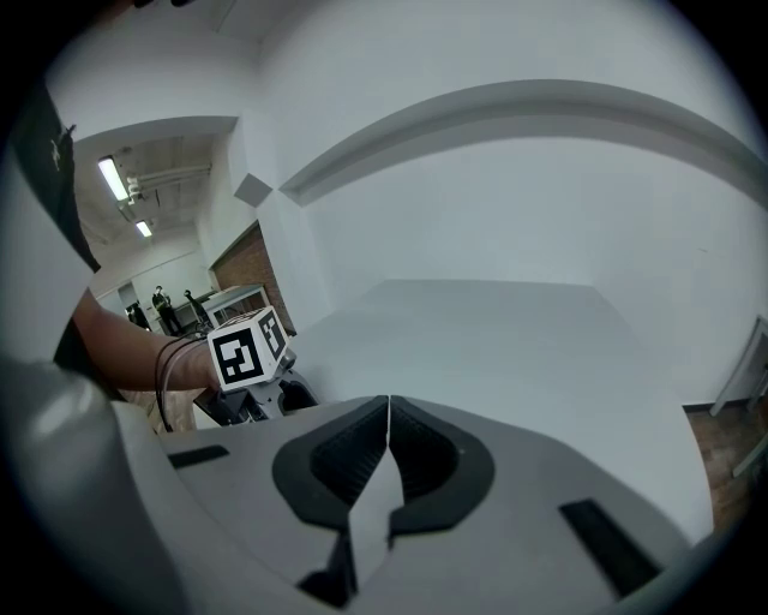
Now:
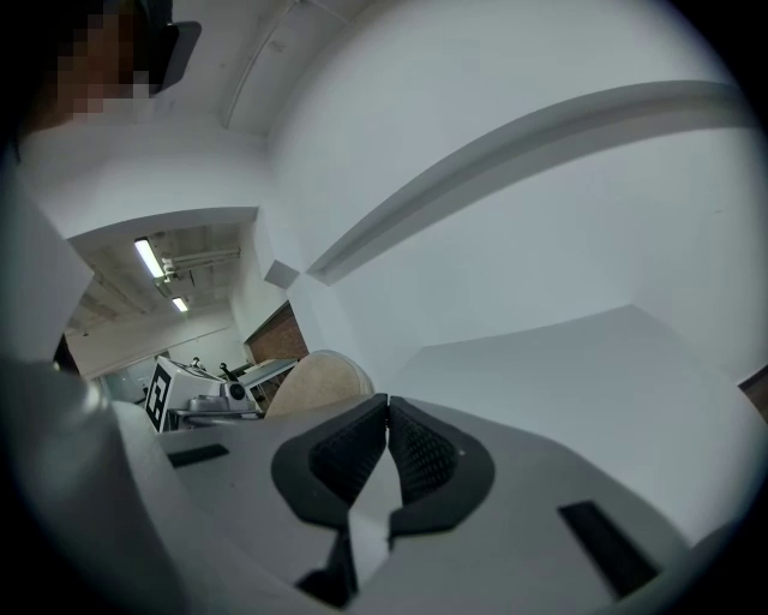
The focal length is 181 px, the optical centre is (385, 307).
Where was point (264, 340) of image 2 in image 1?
[230, 265]
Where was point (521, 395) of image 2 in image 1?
[467, 328]
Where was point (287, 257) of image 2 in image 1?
[261, 171]
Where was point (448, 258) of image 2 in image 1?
[428, 195]
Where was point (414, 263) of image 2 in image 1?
[394, 194]
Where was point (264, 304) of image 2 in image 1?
[232, 224]
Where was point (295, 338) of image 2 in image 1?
[262, 262]
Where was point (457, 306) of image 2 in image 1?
[428, 245]
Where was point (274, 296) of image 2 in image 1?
[243, 214]
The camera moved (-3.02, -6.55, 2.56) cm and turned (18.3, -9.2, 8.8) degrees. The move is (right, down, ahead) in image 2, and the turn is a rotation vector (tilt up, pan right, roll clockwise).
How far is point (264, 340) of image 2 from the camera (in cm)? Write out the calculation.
In image 1: (230, 265)
Lens distortion: too large to triangulate
Depth: about 333.4 cm
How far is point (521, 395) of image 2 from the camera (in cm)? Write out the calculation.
In image 1: (467, 328)
Lens distortion: too large to triangulate
Depth: about 37.0 cm
